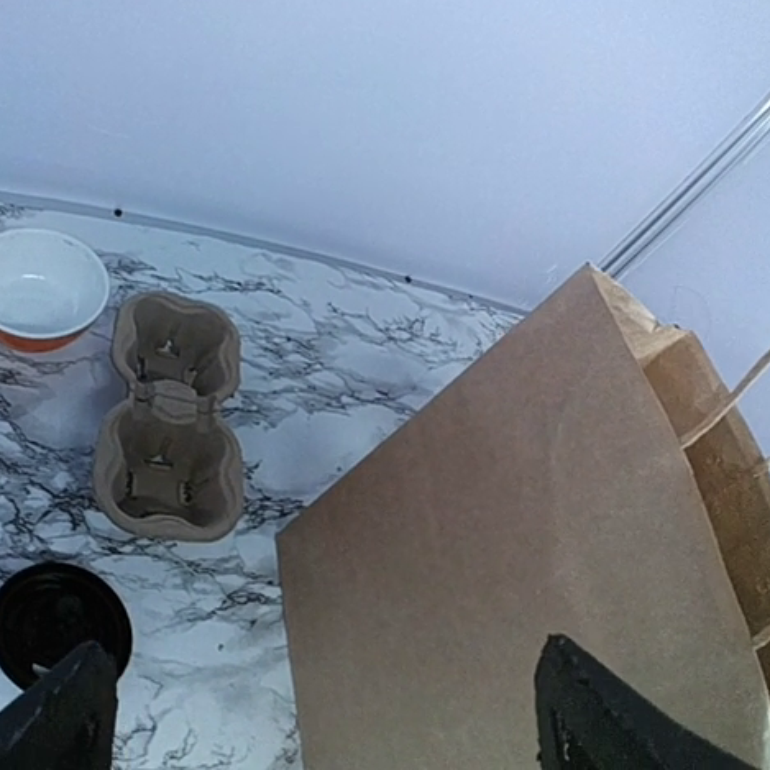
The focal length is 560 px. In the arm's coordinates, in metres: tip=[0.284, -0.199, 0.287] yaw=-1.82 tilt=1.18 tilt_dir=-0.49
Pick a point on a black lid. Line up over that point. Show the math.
Black lid: at (51, 606)
Going straight down, the gripper lands at: (106, 725)
Gap right in the picture ≈ -0.045 m
Gap up in the picture ≈ 0.069 m
Picture right, in the arm's axes = (cos(yaw), sin(yaw)) = (cos(-1.82), sin(-1.82)) = (-0.247, -0.969)
Picture up, in the arm's axes = (-sin(yaw), cos(yaw)) = (0.969, -0.247)
Move = gap right × picture right + gap up × picture up = -0.045 × (-0.247, -0.969) + 0.069 × (0.969, -0.247) = (0.078, 0.027) m
Goal = tip + move = (0.284, -0.199) + (0.078, 0.027) = (0.362, -0.172) m
Distance to move = √(0.078² + 0.027²) = 0.083 m
Lined up before the move (within 0.02 m)? 0.083 ≥ 0.02, so no
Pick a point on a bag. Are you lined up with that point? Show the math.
Bag: at (536, 508)
Going straight down, the gripper lands at: (106, 725)
Gap right in the picture ≈ 0.120 m
Gap up in the picture ≈ 0.077 m
Picture right, in the arm's axes = (cos(yaw), sin(yaw)) = (cos(-1.82), sin(-1.82)) = (-0.247, -0.969)
Picture up, in the arm's axes = (-sin(yaw), cos(yaw)) = (0.969, -0.247)
Move = gap right × picture right + gap up × picture up = 0.120 × (-0.247, -0.969) + 0.077 × (0.969, -0.247) = (0.045, -0.135) m
Goal = tip + move = (0.284, -0.199) + (0.045, -0.135) = (0.329, -0.334) m
Distance to move = √(0.045² + (-0.135)²) = 0.142 m
Lined up (within 0.02 m)? 0.142 ≥ 0.02, so no
